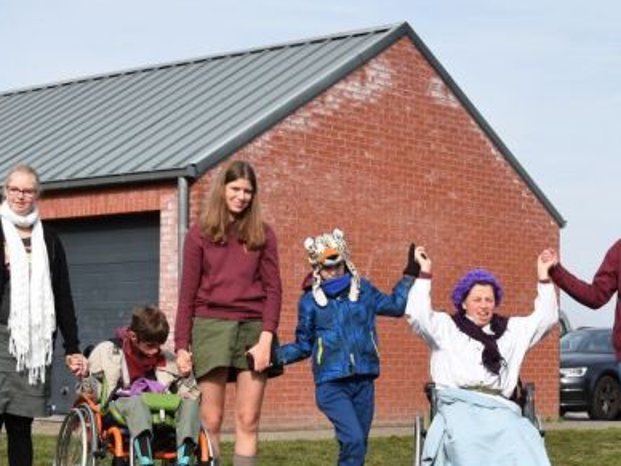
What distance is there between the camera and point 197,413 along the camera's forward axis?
305 inches

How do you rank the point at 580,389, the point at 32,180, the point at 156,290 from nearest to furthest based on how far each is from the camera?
the point at 32,180 < the point at 156,290 < the point at 580,389

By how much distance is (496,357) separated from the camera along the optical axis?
25.9 feet

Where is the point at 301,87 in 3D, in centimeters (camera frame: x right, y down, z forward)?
(-10, -174, 1855)

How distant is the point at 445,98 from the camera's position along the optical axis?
2031 centimetres

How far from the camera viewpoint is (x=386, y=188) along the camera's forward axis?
19243mm

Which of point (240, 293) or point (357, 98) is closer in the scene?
point (240, 293)

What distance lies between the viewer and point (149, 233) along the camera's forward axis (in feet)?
58.7

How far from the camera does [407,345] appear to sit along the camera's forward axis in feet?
63.4

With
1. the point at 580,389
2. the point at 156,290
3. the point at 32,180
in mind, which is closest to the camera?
the point at 32,180

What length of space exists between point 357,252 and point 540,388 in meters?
4.25

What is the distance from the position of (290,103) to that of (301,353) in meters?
10.5

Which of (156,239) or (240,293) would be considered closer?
(240,293)

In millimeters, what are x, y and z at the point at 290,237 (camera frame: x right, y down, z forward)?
(-227, 56, 17811)

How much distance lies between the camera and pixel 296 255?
58.7 feet

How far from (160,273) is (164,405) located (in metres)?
9.52

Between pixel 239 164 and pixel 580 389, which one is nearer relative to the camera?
pixel 239 164

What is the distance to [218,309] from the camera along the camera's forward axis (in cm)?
781

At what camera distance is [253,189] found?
7858 mm

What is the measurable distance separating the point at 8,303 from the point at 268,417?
9.92 meters

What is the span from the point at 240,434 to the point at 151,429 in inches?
20.5

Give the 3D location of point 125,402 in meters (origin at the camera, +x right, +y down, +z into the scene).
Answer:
(-0.92, 0.85, 7.76)

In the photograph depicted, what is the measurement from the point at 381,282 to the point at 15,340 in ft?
37.6
